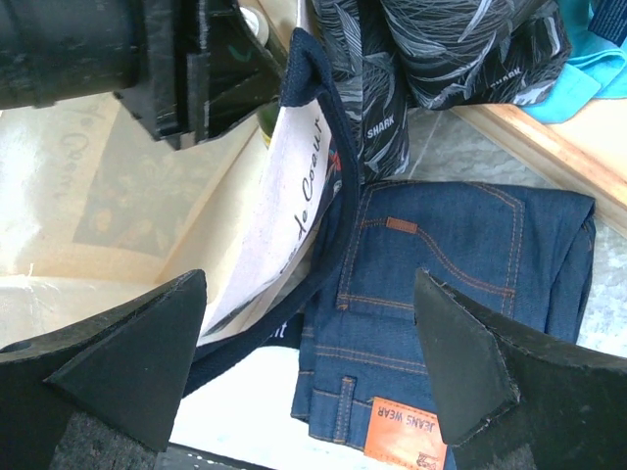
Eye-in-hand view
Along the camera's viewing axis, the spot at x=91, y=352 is 0.08 m out.
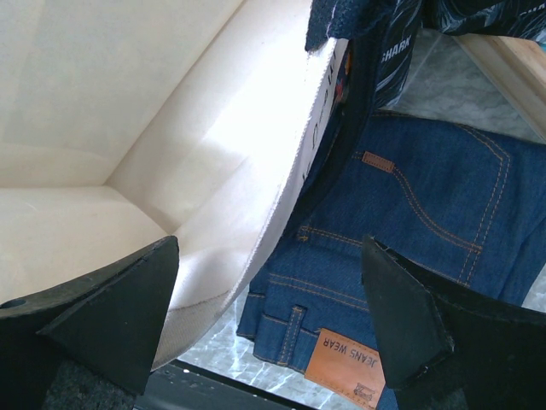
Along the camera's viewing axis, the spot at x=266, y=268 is 0.32 m out.
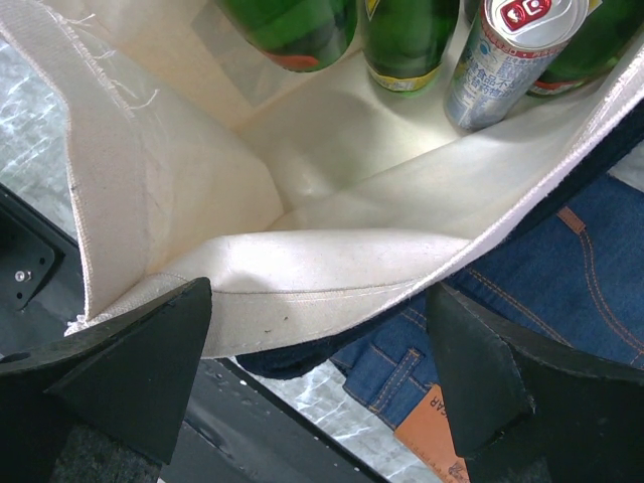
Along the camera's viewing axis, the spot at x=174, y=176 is 0.16 m out.
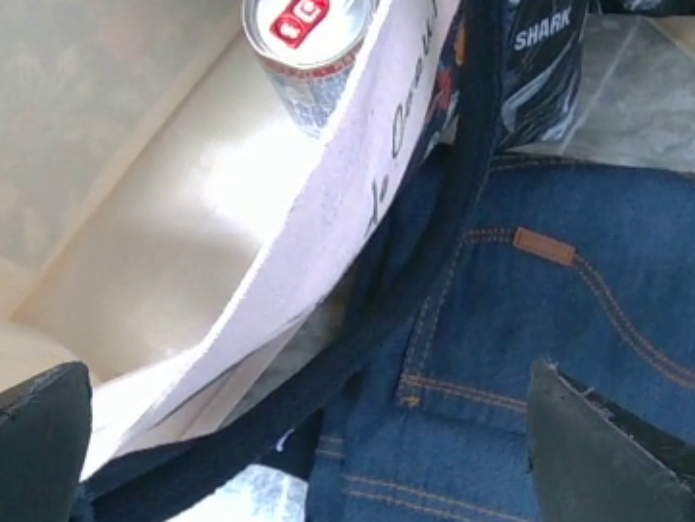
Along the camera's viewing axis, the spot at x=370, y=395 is 0.36 m out.
